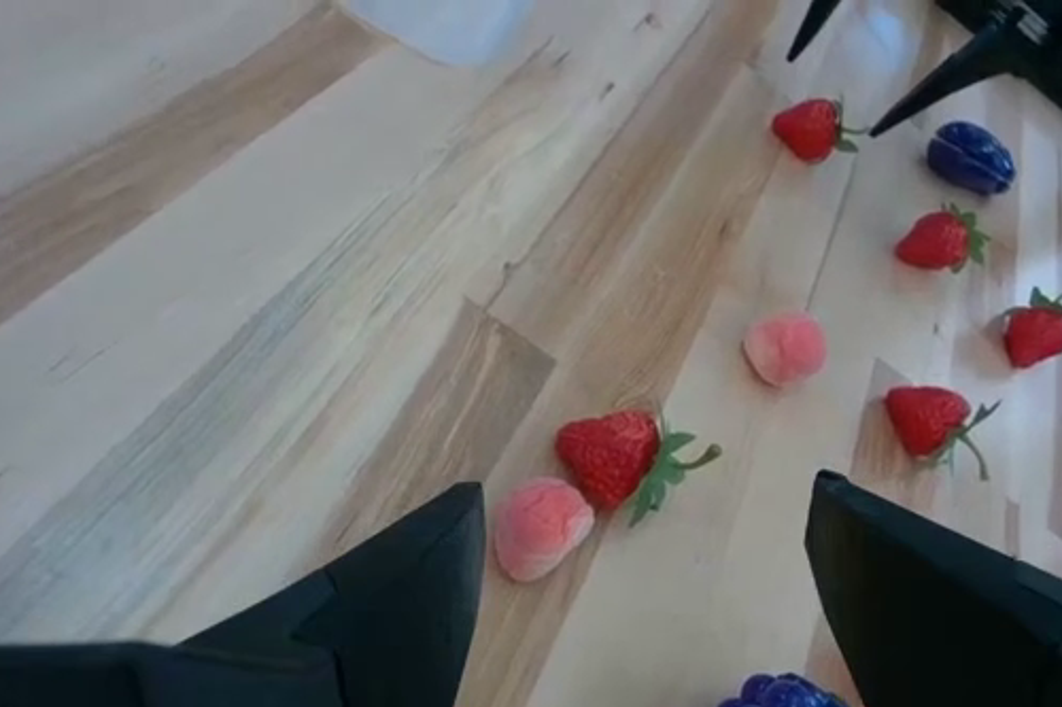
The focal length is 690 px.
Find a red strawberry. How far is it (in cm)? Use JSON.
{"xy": [1041, 321], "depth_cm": 37.7}
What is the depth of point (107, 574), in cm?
16.7
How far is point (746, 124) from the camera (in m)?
0.378
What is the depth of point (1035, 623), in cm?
6.1
